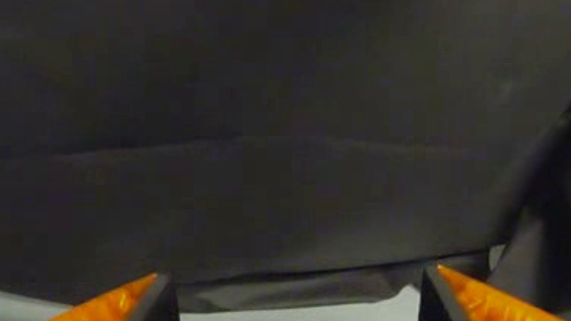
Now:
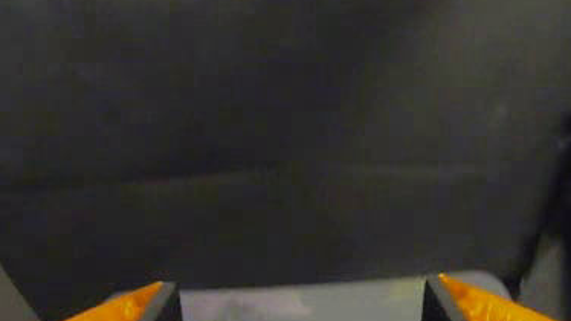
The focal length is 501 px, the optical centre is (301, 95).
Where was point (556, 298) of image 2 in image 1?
[531, 293]
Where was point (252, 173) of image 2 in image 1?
[206, 154]
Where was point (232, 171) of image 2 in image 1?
[183, 152]
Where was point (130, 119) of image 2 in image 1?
[57, 93]
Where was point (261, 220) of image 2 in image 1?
[216, 204]
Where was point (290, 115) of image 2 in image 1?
[255, 90]
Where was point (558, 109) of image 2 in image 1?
[566, 91]
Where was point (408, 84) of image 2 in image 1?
[403, 57]
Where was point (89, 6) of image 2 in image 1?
out of view
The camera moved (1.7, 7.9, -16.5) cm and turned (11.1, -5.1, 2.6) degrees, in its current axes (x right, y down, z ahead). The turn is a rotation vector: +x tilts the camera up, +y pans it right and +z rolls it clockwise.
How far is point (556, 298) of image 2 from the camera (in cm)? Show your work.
In image 1: (531, 293)
Lens distortion: too large to triangulate
Depth ~ 93.3 cm
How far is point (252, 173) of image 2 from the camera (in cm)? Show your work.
In image 1: (206, 154)
Lens distortion: too large to triangulate
Depth ~ 82.5 cm
